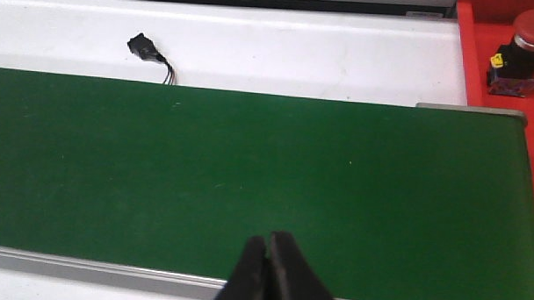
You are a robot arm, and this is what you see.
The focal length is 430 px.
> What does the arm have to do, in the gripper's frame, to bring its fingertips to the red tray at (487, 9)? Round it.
22 centimetres right; 5 centimetres up; 36 centimetres forward
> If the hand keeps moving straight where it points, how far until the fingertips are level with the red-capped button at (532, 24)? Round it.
26 centimetres
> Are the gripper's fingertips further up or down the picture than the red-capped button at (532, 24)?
Down
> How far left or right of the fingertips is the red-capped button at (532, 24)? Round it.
21 centimetres right
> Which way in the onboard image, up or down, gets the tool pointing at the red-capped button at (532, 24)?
Up
